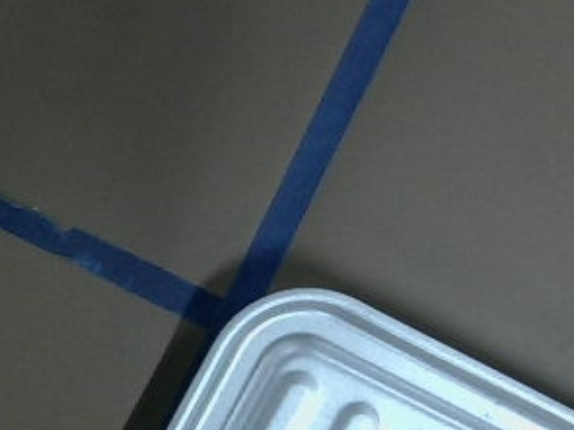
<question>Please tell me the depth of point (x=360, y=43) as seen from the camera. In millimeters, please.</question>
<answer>around 249 millimeters</answer>
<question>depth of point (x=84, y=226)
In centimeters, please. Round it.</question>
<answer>around 25 centimeters</answer>
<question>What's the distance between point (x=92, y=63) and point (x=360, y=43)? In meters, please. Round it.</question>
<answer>around 0.07 meters</answer>
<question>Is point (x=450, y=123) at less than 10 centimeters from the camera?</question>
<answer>no</answer>
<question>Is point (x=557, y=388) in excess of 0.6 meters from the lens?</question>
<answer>no</answer>
